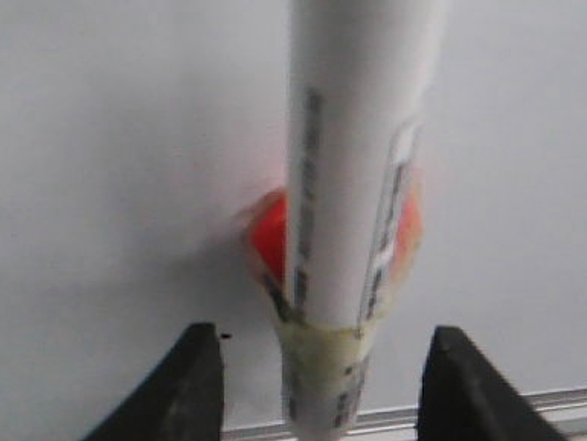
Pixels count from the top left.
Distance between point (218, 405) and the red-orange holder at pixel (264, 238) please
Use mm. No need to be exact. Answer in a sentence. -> The direct distance between point (218, 405) and the red-orange holder at pixel (264, 238) works out to 27 millimeters.
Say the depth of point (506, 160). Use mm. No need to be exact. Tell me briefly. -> From the lens, point (506, 160) is about 134 millimeters away.
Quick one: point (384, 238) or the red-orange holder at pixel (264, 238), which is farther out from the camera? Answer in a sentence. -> In this photo, of the red-orange holder at pixel (264, 238) and point (384, 238), the more distant one is the red-orange holder at pixel (264, 238).
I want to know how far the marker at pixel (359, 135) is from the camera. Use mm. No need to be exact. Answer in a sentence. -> Seen from the camera, the marker at pixel (359, 135) lies at a depth of 73 millimeters.
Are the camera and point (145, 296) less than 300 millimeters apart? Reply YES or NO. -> YES.
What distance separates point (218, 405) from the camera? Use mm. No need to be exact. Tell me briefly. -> The depth of point (218, 405) is 109 millimeters.
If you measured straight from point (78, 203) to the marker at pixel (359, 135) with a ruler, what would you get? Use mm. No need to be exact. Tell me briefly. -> Point (78, 203) and the marker at pixel (359, 135) are 65 millimeters apart.
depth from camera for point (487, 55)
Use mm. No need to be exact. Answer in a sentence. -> The distance from the camera to point (487, 55) comes out to 113 millimeters.
